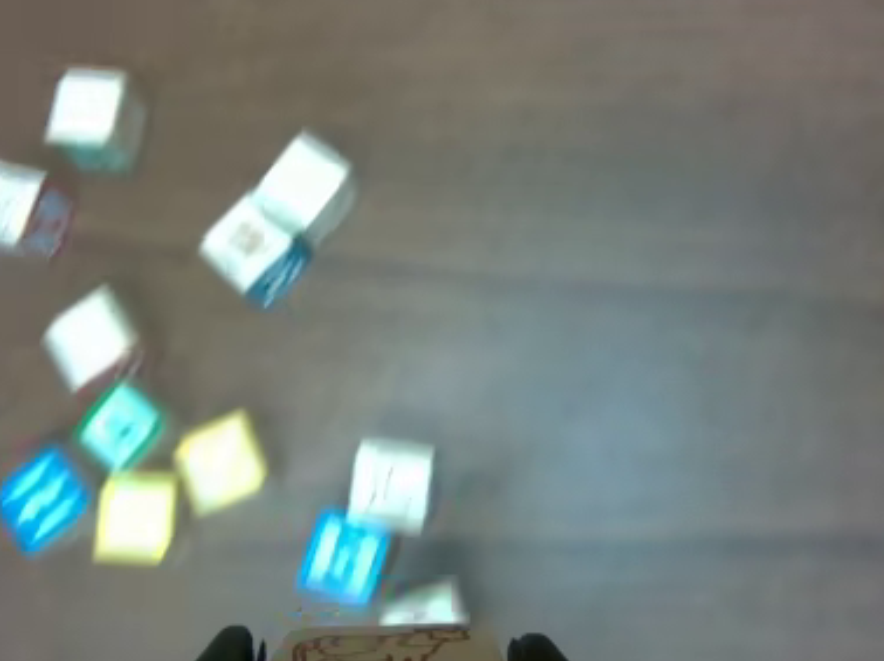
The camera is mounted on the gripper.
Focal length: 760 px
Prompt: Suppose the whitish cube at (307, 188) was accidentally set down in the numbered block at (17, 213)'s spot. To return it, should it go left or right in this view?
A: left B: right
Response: B

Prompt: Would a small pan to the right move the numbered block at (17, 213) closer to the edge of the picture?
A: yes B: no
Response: A

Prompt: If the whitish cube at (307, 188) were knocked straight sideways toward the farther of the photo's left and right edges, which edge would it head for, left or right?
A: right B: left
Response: A

